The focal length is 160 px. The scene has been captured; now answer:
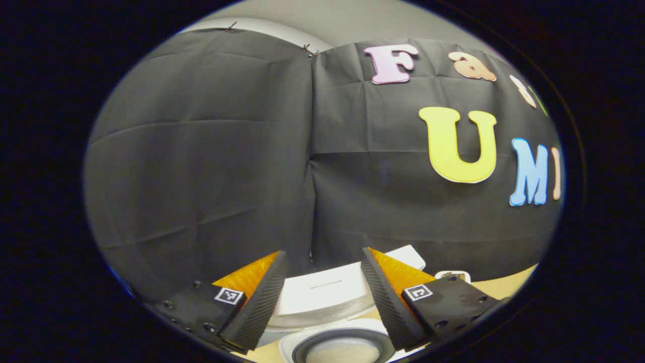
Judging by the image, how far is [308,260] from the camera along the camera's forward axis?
84.5cm

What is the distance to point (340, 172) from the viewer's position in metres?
0.71

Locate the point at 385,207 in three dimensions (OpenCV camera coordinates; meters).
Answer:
(0.250, 0.111, 0.601)

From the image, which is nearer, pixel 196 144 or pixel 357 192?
pixel 196 144

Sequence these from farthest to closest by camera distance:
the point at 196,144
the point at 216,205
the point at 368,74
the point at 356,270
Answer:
the point at 368,74
the point at 216,205
the point at 196,144
the point at 356,270

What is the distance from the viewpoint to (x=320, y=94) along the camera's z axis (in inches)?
30.19

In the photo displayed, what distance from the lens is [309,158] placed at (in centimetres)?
82.1

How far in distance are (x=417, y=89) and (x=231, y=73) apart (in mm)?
779

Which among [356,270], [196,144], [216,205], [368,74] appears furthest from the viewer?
[368,74]

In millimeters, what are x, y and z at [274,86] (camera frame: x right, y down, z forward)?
(-229, -513, 607)

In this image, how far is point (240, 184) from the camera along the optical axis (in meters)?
0.55

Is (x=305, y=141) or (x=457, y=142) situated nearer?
(x=457, y=142)

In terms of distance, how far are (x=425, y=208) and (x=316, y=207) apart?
1.674ft

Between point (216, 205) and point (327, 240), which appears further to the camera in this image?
point (327, 240)

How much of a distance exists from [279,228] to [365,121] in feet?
2.16

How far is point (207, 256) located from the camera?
429 mm

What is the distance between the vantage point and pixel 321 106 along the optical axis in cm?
76.4

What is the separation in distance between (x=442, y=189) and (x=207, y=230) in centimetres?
86.0

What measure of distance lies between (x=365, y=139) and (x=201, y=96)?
684mm

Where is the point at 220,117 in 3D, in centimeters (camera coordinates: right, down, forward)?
(-37.1, -26.9, 45.3)

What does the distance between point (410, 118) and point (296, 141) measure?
0.53m

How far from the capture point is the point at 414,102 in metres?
0.49

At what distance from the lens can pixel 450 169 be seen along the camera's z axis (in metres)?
0.44
